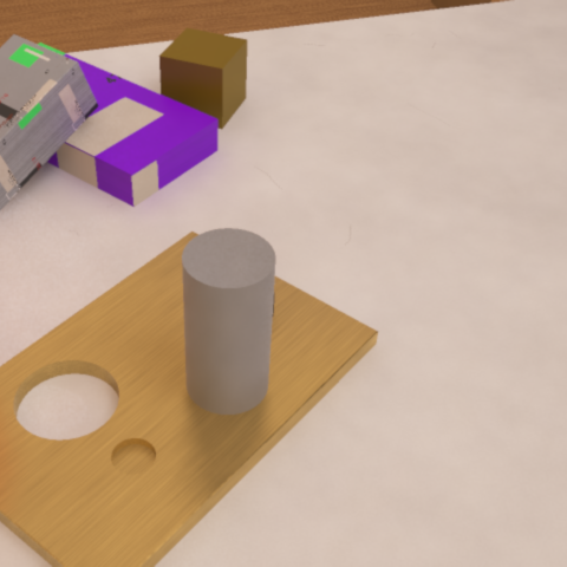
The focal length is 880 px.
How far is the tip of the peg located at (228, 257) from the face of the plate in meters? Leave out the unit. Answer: 0.06
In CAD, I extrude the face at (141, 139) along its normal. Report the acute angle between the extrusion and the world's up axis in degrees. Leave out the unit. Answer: 0
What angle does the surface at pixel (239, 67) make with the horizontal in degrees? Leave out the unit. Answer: 90
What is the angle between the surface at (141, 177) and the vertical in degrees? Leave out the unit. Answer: 1
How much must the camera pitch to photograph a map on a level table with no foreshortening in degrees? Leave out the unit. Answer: 49
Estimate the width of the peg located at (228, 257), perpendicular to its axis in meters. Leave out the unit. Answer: 0.03
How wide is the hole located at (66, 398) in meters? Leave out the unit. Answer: 0.04
